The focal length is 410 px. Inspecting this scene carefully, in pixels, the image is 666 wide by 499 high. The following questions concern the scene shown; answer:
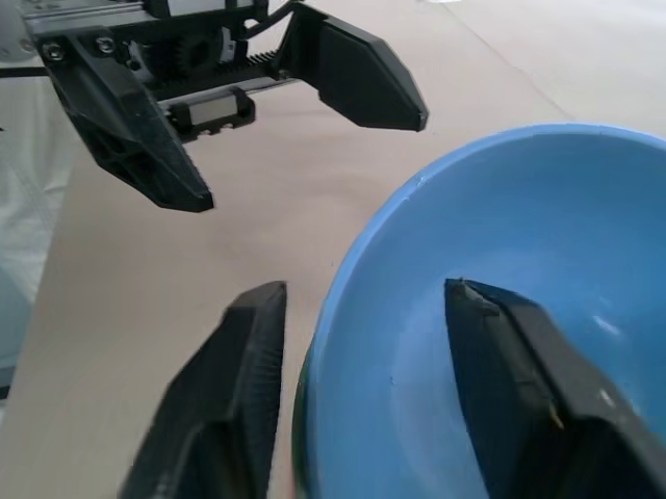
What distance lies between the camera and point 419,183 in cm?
9.3

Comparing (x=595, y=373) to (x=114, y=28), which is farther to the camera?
(x=114, y=28)

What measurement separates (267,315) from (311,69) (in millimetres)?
129

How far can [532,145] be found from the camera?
10.0 centimetres

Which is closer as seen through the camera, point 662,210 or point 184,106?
point 662,210

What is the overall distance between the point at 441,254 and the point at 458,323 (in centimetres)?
3.8

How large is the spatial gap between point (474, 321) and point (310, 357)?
0.107 ft

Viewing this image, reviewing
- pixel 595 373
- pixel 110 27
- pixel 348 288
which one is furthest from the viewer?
pixel 110 27

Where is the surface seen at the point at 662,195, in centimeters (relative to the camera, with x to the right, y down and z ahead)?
(9.1, -1.5, 11.0)

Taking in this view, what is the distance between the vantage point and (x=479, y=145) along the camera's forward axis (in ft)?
0.314

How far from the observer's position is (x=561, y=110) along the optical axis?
1.197 ft

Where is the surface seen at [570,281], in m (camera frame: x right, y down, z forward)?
(0.080, 0.011, 0.134)

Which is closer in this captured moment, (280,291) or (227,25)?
(280,291)

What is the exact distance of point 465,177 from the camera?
10.1cm

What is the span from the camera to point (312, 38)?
0.161 meters

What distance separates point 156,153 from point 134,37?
5.6 centimetres

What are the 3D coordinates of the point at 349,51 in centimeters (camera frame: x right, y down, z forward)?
(0.8, -7.4, 15.3)

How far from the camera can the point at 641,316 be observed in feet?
0.419

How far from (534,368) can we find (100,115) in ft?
0.393

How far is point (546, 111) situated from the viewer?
0.361 m

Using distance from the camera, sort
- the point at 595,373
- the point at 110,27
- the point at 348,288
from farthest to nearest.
the point at 110,27 → the point at 348,288 → the point at 595,373

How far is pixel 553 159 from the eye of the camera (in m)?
0.106

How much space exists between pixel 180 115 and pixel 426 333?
11.8 centimetres
